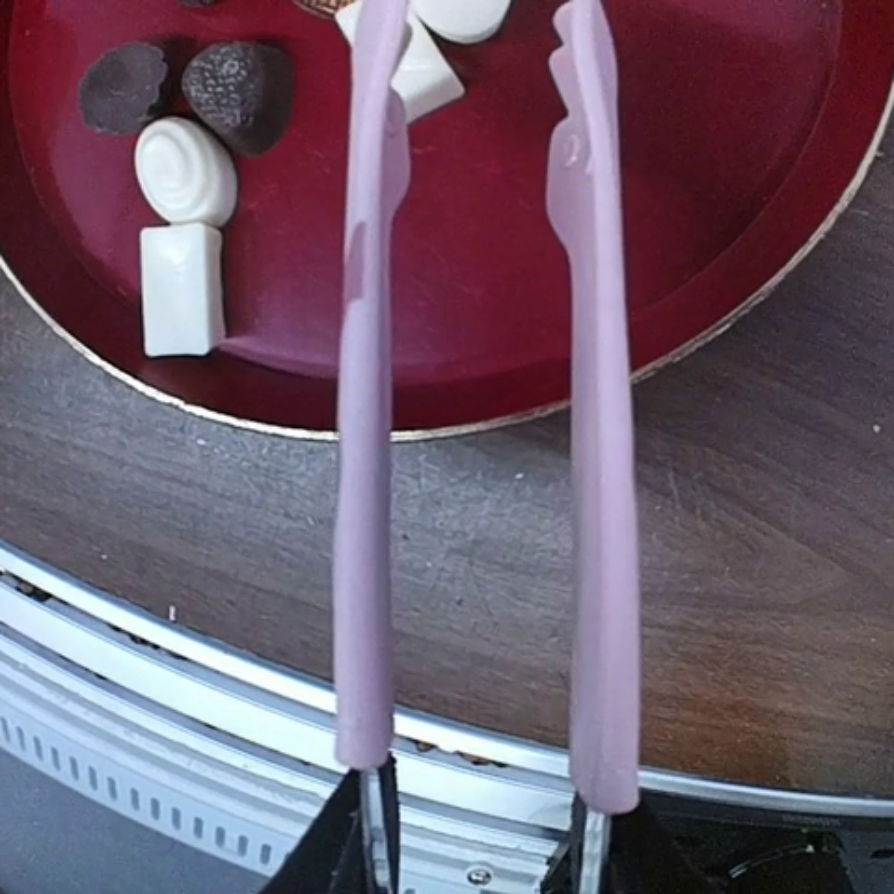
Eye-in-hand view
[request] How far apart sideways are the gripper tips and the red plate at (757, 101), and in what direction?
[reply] About 3.1 in right.
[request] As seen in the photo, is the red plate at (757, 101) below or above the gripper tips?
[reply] In the photo, the red plate at (757, 101) is above the gripper tips.
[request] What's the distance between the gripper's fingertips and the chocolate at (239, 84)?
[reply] I estimate 6.7 in.
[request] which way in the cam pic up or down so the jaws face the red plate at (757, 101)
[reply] Up in the wrist-cam view.
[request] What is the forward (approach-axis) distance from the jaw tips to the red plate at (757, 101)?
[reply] Close to 4.5 in.
